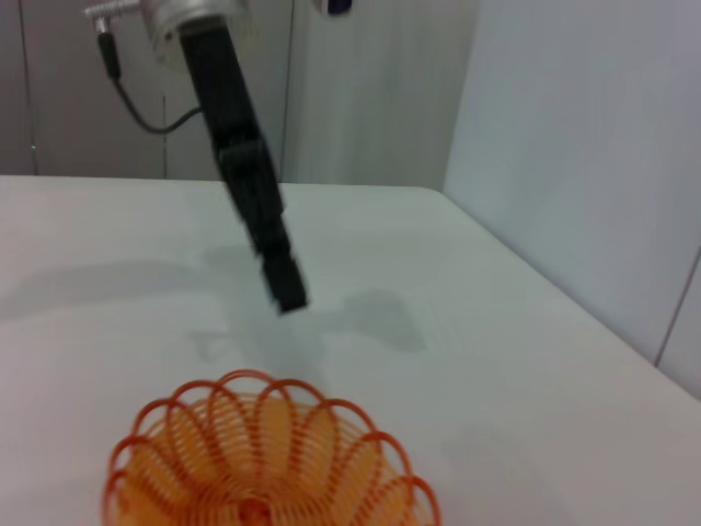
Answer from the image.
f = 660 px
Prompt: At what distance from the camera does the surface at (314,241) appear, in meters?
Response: 0.68 m

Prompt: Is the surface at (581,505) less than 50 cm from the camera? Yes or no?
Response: Yes

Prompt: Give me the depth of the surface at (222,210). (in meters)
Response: 0.71 m

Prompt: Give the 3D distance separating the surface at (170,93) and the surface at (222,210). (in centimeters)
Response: 119 cm

